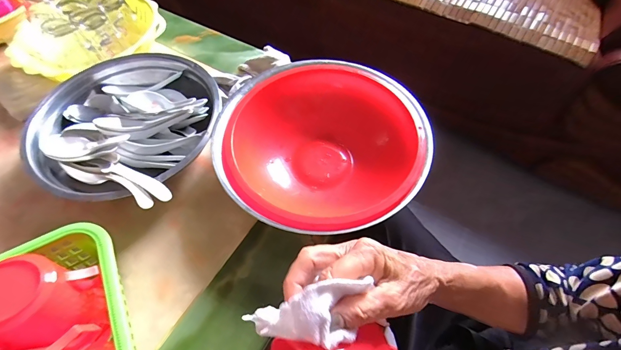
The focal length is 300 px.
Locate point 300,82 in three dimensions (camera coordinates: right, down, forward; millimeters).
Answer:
(-14, -134, 441)

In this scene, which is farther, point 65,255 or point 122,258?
point 122,258

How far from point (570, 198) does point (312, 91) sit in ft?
3.18

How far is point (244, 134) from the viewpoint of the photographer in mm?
431

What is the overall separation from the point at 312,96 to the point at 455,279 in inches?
11.70

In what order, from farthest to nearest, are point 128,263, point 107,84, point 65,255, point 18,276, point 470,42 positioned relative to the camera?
point 470,42 → point 107,84 → point 128,263 → point 65,255 → point 18,276

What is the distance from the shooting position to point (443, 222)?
0.94 meters

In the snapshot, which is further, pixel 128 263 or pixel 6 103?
pixel 6 103

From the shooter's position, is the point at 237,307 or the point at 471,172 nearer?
the point at 237,307

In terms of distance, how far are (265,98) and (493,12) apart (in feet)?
2.21

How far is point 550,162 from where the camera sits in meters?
0.92

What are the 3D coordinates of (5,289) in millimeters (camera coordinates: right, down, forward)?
(-253, 94, 251)

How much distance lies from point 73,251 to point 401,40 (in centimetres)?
89.3

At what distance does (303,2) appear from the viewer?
0.92 m

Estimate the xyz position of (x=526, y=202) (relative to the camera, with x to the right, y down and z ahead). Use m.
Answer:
(0.681, 0.087, 0.957)

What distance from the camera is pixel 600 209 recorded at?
0.92 m

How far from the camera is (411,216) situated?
0.50 metres

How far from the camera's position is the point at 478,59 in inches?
31.13

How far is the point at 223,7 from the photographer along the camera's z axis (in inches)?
41.30

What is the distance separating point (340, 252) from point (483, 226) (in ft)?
2.86

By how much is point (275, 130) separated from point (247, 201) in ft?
0.46

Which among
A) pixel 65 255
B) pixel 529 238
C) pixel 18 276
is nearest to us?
pixel 18 276

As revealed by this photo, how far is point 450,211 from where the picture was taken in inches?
37.68
